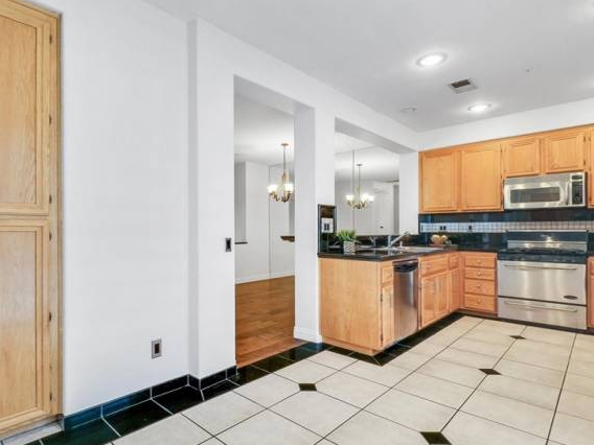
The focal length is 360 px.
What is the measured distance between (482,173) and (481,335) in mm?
2225

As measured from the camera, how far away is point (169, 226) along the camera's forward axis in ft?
7.70

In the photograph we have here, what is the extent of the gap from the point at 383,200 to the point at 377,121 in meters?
7.31

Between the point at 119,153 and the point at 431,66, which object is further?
the point at 431,66

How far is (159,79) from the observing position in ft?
7.57

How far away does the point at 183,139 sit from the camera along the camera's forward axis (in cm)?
244

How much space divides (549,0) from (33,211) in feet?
11.1

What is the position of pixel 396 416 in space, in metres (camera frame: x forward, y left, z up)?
(2.17, -0.57, -1.14)

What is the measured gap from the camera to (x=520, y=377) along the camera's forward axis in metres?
2.87

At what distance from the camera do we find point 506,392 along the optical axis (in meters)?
2.60

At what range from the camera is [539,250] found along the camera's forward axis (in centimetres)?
458

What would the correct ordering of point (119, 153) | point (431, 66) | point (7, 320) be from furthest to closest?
point (431, 66), point (119, 153), point (7, 320)

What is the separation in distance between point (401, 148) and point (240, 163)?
346 cm

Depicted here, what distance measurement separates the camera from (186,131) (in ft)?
8.11

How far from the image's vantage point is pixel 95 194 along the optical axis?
195 centimetres

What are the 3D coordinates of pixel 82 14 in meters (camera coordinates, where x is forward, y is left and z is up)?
(1.93, 1.24, 1.20)

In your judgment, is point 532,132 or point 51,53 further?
point 532,132

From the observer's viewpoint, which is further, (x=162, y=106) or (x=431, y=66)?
(x=431, y=66)

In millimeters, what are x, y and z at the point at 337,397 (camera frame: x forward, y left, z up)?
(2381, -250, -1157)

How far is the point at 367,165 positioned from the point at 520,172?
391cm

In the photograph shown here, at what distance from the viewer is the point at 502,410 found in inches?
92.1

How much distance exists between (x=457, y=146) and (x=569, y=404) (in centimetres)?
364

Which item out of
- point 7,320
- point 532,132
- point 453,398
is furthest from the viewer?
point 532,132
